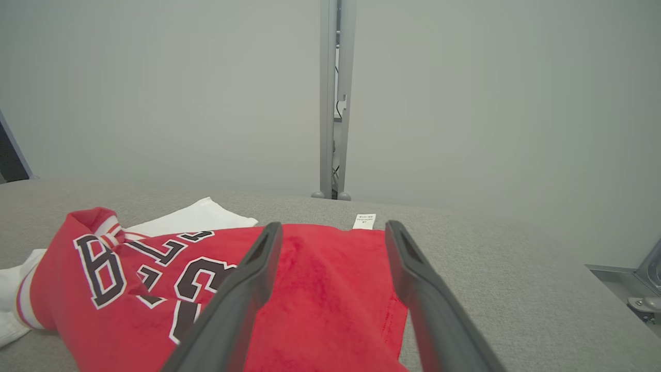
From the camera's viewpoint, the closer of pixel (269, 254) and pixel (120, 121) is pixel (269, 254).
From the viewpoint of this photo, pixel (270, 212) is 36.8 cm away.
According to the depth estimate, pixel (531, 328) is 20.9 cm from the camera.
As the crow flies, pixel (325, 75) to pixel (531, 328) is 57.1 cm.
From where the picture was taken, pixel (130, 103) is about 65.2 cm away.
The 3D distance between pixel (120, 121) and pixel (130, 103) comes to 6.7 cm.
